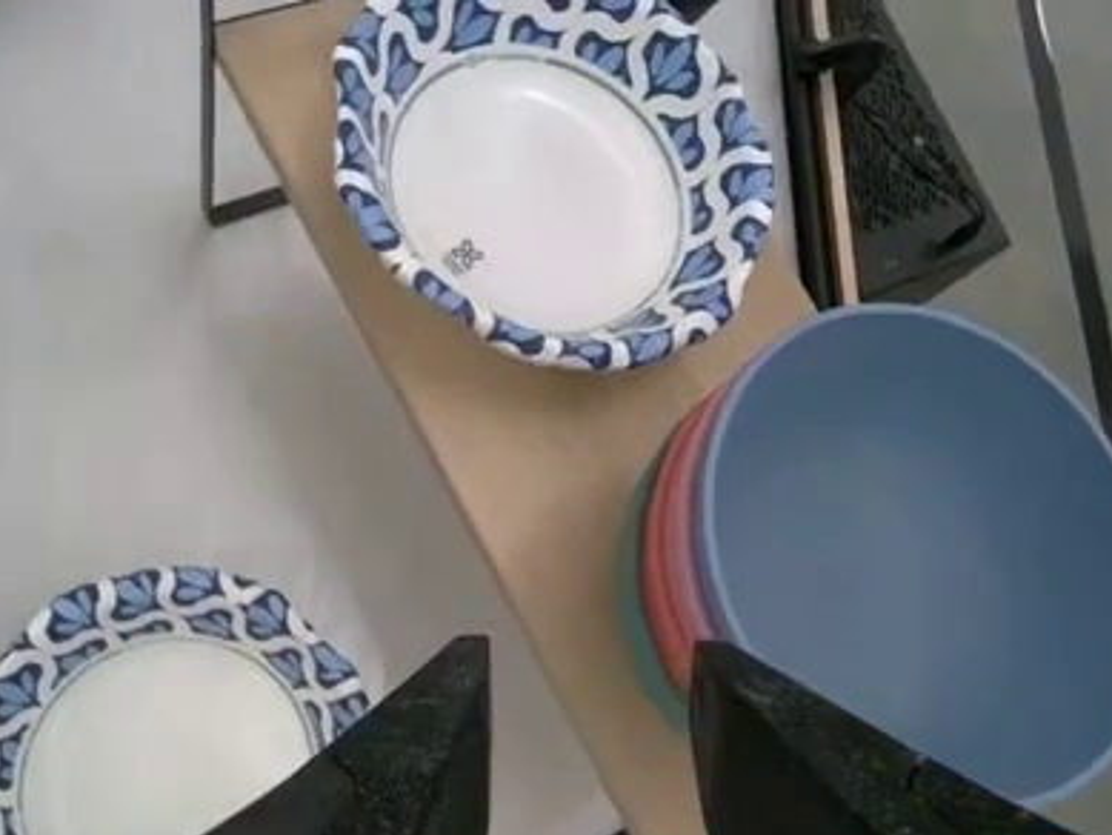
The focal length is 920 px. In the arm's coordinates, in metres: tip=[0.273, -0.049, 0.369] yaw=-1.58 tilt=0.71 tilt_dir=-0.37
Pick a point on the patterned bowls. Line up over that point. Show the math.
Patterned bowls: pixel (553, 173)
Where the gripper would land: (311, 772)
Error right in the image ≈ 0.067 m
Error up in the image ≈ 0.237 m
Image right, in the arm's axes = (cos(yaw), sin(yaw)) = (cos(-1.58), sin(-1.58)) = (-0.009, -1.000)
Image up, in the arm's axes = (-sin(yaw), cos(yaw)) = (1.000, -0.009)
Move = error right × image right + error up × image up = 0.067 × (-0.009, -1.000) + 0.237 × (1.000, -0.009) = (0.236, -0.069) m
Target = tip + move = (0.273, -0.049) + (0.236, -0.069) = (0.509, -0.118) m
Length of the move = √(0.236² + (-0.069)²) = 0.246 m
Already lined up (within 0.02 m)? 0.246 ≥ 0.02, so no
